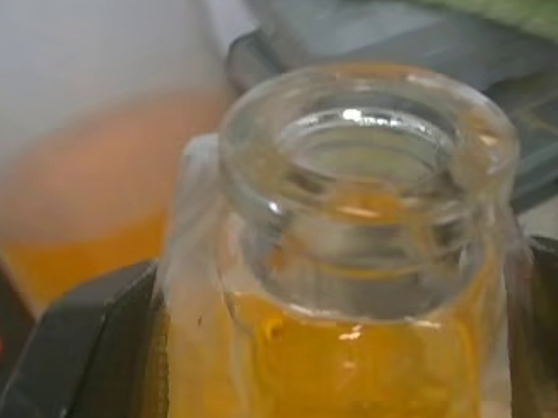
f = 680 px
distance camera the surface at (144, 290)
Looks like 84 mm.
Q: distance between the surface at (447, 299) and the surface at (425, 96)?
Looks like 31 mm.
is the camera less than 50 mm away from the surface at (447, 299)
No
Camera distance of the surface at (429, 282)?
Depth: 81 mm.
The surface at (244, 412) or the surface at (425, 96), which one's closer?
Pretty sure it's the surface at (244, 412).
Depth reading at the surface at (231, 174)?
About 84 mm from the camera.
